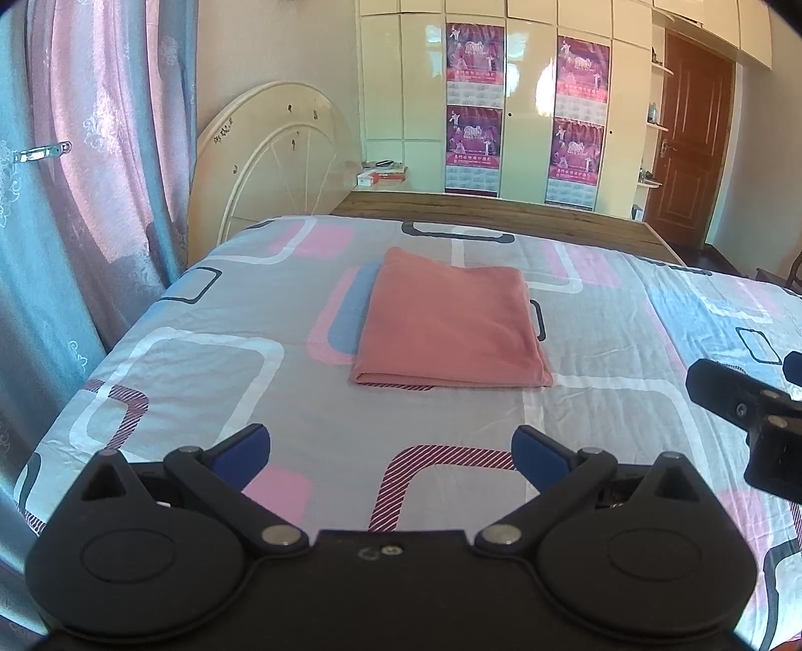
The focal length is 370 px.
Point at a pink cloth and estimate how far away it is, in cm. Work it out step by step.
Position in the image: (449, 326)
Opposite edges: (367, 314), (533, 324)
Size in pixels = √((533 − 367)² + (324 − 314)²) = 166 px
Physical size ≈ 23.3 cm
Depth = focal length × physical size ÷ size in pixels = 370 × 23.3 ÷ 166 = 51.9 cm
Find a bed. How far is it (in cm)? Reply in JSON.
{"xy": [211, 381], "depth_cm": 45.9}
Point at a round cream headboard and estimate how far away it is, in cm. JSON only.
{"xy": [271, 155], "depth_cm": 125.0}
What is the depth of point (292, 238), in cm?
78.1
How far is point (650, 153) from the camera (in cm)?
236.0
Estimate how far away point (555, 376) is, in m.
0.468
